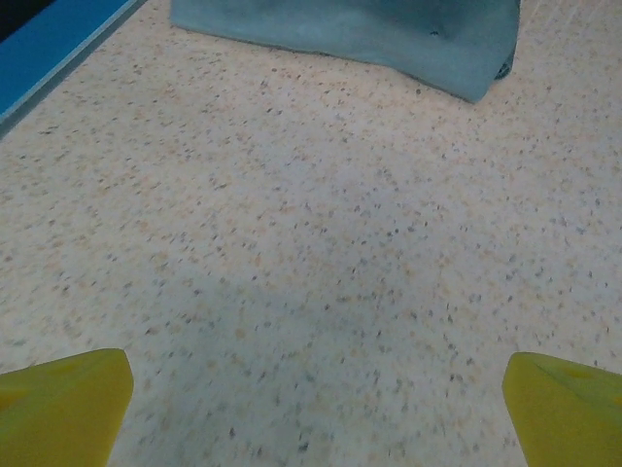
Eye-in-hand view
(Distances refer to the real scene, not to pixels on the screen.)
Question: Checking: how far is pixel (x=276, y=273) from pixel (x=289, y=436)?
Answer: 7.0 centimeters.

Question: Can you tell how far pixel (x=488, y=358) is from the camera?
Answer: 16.6 centimeters.

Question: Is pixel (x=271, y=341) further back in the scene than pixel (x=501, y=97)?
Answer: No.

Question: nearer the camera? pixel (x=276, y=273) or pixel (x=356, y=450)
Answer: Pixel (x=356, y=450).

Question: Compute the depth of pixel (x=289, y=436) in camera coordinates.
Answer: 14.8 centimeters.

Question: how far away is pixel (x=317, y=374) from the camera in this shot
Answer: 16.0 centimeters.

